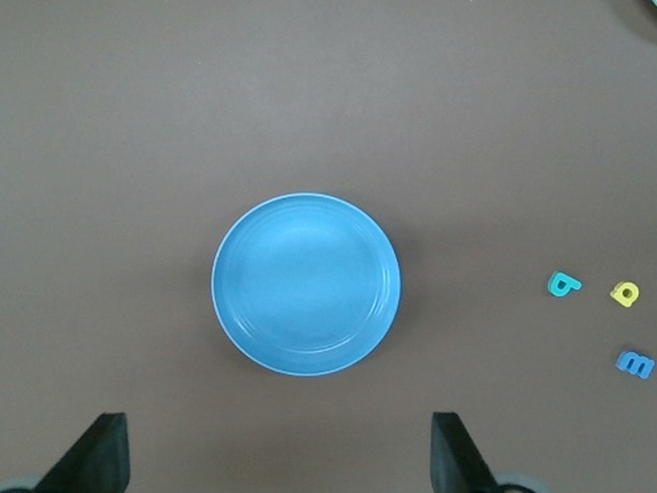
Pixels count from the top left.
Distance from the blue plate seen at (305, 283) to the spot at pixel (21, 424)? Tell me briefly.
~36.6 centimetres
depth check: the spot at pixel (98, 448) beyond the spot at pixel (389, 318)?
No.
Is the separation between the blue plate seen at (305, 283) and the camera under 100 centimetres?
Yes.
